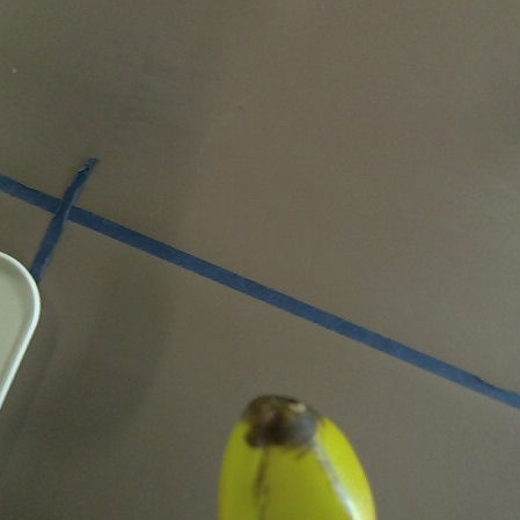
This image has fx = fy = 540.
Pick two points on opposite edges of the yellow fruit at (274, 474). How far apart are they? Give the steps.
Real span ~ 4.3 cm
Endpoints: (221, 474), (364, 474)
Apparent span = 364 - 221 = 143 px
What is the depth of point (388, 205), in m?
0.36
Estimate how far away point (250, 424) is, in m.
0.16
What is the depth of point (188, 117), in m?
0.36
